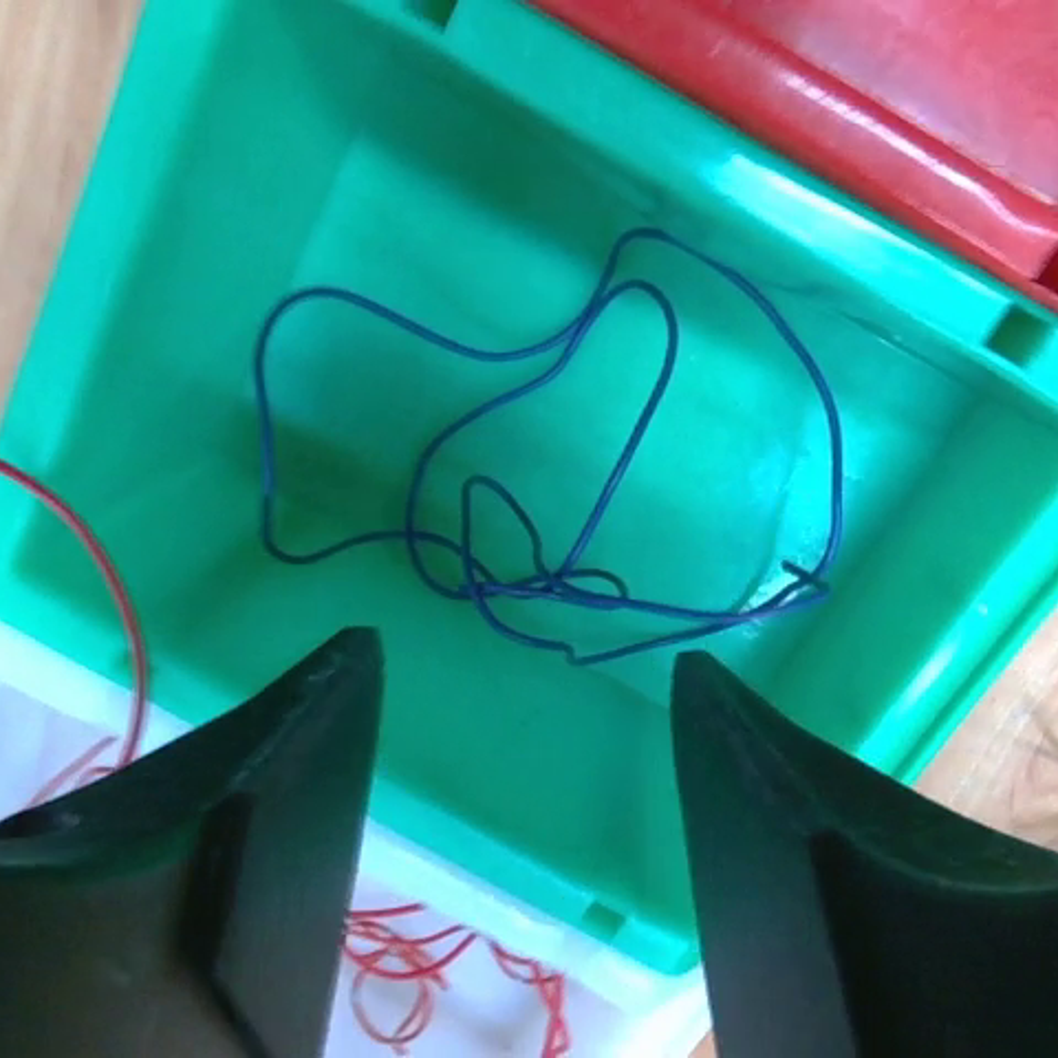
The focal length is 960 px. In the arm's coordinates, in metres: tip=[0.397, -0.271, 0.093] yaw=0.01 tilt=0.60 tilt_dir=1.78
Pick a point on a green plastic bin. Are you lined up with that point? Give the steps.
Green plastic bin: pixel (397, 148)
Going straight down, the gripper lands at: (572, 531)
Error right in the image ~ -0.038 m
Error up in the image ~ 0.081 m
Image right, in the arm's axes = (cos(yaw), sin(yaw)) = (cos(0.01), sin(0.01)) = (1.000, 0.010)
Image up, in the arm's axes = (-sin(yaw), cos(yaw)) = (-0.010, 1.000)
Move = error right * image right + error up * image up = -0.038 * (1.000, 0.010) + 0.081 * (-0.010, 1.000) = (-0.039, 0.081) m
New position = tip + move = (0.397, -0.271) + (-0.039, 0.081) = (0.358, -0.190) m
Length of the move = sqrt((-0.039)**2 + 0.081**2) = 0.090 m
Lined up (within 0.02 m)? 0.090 >= 0.02, so no
